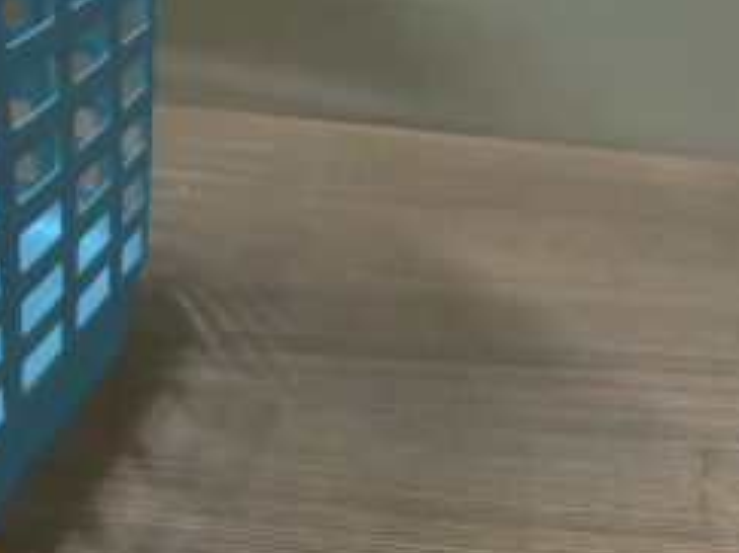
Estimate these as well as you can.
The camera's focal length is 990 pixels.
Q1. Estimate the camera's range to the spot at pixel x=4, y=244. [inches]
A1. Approximately 11 in.

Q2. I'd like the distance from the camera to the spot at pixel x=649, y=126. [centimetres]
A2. Approximately 61 cm.

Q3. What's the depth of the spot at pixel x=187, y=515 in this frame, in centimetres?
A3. Approximately 34 cm.

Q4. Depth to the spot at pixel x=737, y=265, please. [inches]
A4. Approximately 19 in.

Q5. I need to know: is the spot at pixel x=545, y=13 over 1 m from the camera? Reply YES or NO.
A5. NO.

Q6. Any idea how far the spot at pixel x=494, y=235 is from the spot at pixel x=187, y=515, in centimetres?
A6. Approximately 24 cm.

